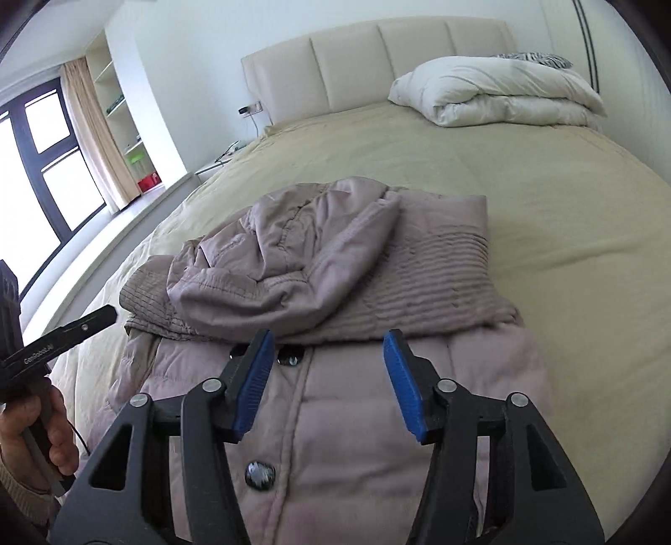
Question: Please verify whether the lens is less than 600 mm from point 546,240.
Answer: yes

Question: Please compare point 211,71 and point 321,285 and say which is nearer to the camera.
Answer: point 321,285

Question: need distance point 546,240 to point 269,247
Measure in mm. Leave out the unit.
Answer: 350

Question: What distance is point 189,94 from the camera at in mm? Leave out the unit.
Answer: 1425

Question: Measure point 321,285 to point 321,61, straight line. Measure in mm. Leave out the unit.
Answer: 1640

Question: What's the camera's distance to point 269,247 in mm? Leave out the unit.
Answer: 253

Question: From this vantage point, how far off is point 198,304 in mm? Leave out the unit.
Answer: 234

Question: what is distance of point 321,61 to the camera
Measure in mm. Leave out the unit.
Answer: 1214

